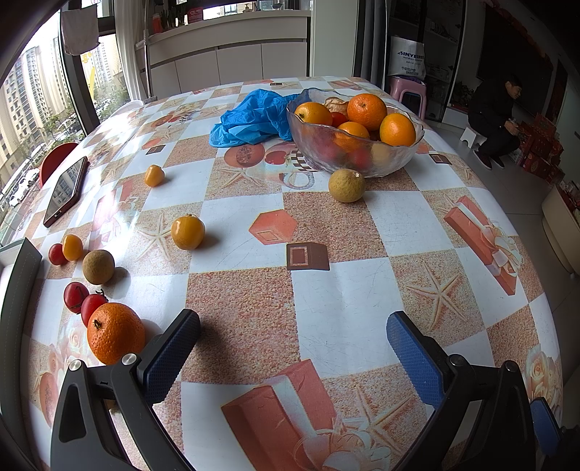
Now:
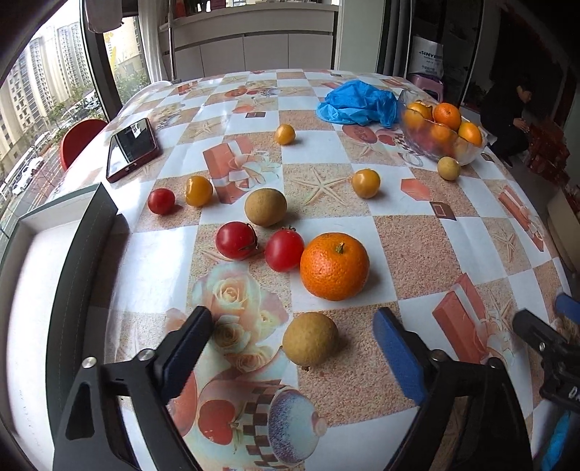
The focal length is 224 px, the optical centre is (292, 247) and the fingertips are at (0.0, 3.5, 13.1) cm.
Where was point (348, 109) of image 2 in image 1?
[235, 128]
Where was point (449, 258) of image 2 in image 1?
[281, 336]
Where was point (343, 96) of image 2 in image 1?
[235, 113]
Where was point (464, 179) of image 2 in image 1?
[384, 195]
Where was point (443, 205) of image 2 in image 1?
[313, 247]
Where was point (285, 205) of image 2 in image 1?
[111, 264]
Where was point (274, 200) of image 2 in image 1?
[94, 264]
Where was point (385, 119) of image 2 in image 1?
[282, 130]
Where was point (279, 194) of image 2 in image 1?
[104, 255]
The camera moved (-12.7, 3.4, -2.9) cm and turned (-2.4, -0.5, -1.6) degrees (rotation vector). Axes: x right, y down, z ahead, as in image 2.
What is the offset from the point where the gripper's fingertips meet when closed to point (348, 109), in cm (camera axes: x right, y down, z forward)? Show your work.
In image 1: (235, 128)
Lens distortion: too large to triangulate
Depth ≈ 23.7 cm
Right of the camera ≈ 7.1 cm
Down from the camera ≈ -17.3 cm
Offset = (right, down, depth) - fingertips = (7.1, -17.3, 23.7) - (0.0, 3.5, 13.1) = (7.1, -20.8, 10.6) cm
Is that point where the fingertips would close? no
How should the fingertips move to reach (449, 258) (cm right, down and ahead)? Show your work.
In image 1: (281, 336)
Lens distortion: too large to triangulate
Depth ≈ 14.2 cm
Right of the camera ≈ 12.1 cm
Down from the camera ≈ 0.8 cm
Offset = (right, down, depth) - fingertips = (12.1, 0.8, 14.2) - (0.0, 3.5, 13.1) = (12.1, -2.7, 1.1) cm
Is that point where the fingertips would close? no
